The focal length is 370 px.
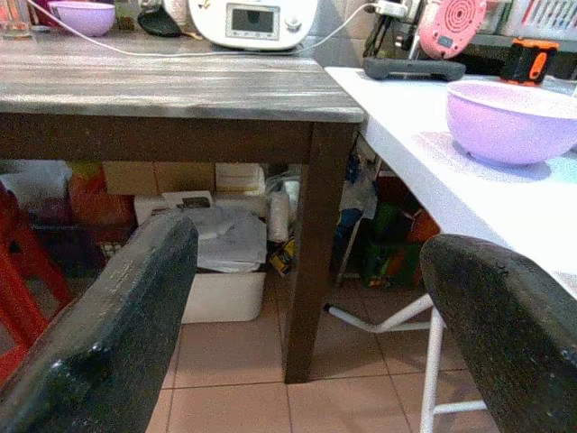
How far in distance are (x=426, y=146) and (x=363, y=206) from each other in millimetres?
486

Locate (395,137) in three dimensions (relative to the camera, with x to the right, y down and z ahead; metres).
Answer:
(0.123, -0.093, 0.436)

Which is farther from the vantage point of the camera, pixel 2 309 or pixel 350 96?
pixel 2 309

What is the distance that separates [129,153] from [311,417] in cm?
70.6

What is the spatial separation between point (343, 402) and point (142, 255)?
933 millimetres

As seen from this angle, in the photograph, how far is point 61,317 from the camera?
0.061m

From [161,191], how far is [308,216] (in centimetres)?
58.1

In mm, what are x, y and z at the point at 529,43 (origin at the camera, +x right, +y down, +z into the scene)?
(484, -349, 742)

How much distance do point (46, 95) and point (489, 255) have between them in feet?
1.740

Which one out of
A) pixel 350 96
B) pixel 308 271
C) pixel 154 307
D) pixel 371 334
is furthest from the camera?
pixel 371 334

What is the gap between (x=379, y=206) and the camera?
40.55 inches

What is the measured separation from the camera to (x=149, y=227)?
87 millimetres

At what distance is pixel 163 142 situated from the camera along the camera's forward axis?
1.612ft

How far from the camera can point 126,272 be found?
0.227ft

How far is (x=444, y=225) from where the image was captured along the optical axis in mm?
334

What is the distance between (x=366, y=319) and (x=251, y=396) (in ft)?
1.319

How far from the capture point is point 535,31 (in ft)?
2.686

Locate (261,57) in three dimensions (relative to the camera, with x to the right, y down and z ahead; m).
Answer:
(-0.064, -0.336, 0.777)

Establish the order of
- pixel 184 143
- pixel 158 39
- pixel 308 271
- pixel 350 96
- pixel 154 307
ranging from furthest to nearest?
pixel 158 39 → pixel 308 271 → pixel 350 96 → pixel 184 143 → pixel 154 307

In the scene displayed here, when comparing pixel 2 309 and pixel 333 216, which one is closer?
pixel 333 216

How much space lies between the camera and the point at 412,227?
102.6cm

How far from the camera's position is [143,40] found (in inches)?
33.17

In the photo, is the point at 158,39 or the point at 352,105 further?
the point at 158,39
